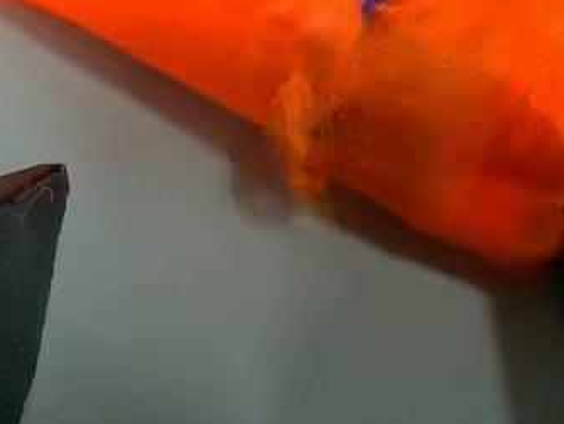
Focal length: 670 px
1. At what distance from the camera does the spot at pixel (x=348, y=298) appear in m?
roughly 0.098 m
2. How far off is the spot at pixel (x=161, y=407) from whoever took this picture in m?
roughly 0.089 m
3. Along the viewing direction, how far away is the spot at pixel (x=368, y=227) in m?
roughly 0.103 m
4. Can you estimate how far the spot at pixel (x=426, y=358) is from the spot at pixel (x=368, y=227) in m?
roughly 0.021 m
5. Depth reading at the spot at pixel (x=426, y=358) in m?
roughly 0.093 m
6. How far off is the spot at pixel (x=330, y=330) from whoever took this picture in m?
roughly 0.096 m
7. How much distance separates the camera from the spot at pixel (x=144, y=184) in m?
roughly 0.108 m
